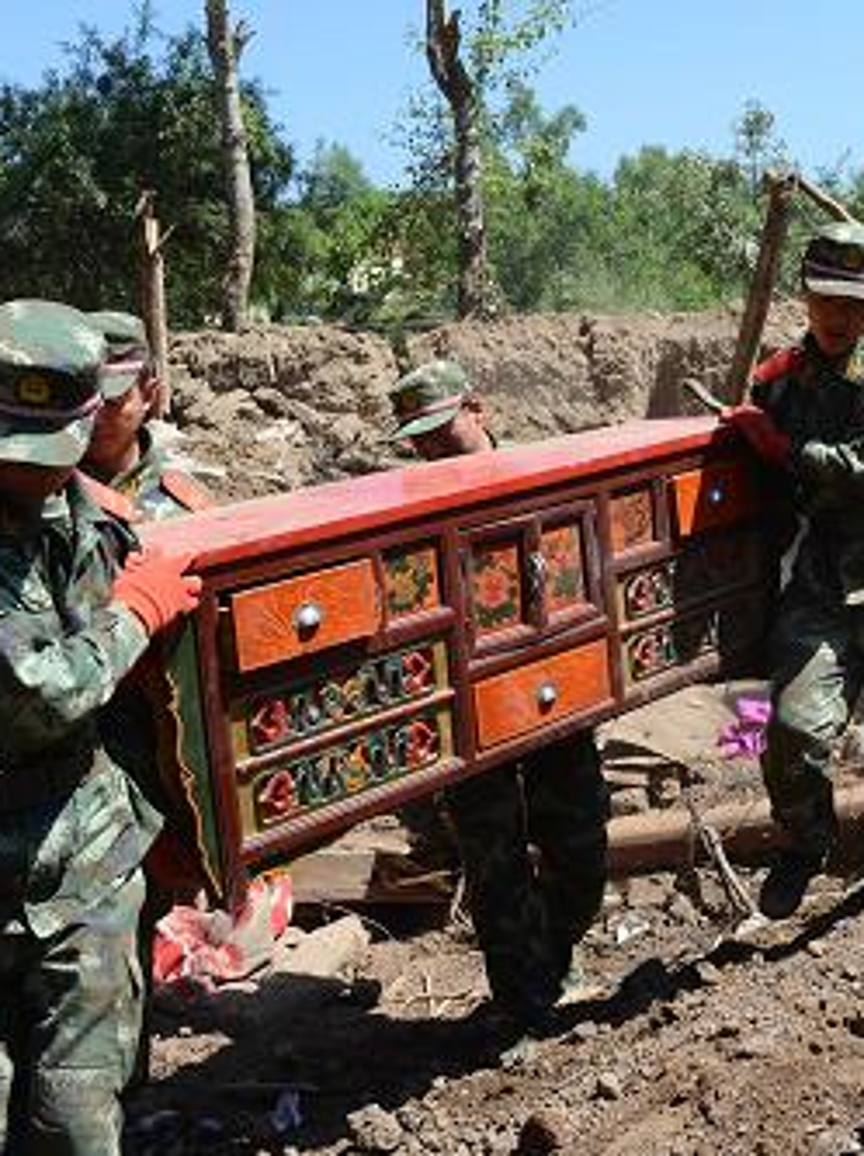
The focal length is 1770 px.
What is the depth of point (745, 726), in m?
6.648
